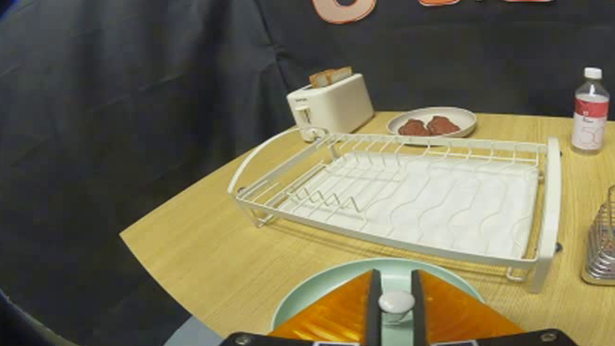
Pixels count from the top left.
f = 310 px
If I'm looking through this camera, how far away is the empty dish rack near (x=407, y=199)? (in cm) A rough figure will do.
43 centimeters
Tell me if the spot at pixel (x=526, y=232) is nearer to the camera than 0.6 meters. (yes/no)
yes
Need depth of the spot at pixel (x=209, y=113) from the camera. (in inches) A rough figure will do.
48 inches
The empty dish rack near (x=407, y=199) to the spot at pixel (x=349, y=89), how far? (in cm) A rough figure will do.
41 centimeters
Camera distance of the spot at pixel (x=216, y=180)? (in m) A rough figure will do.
0.72 meters
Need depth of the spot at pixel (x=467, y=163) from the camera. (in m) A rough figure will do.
0.46 meters
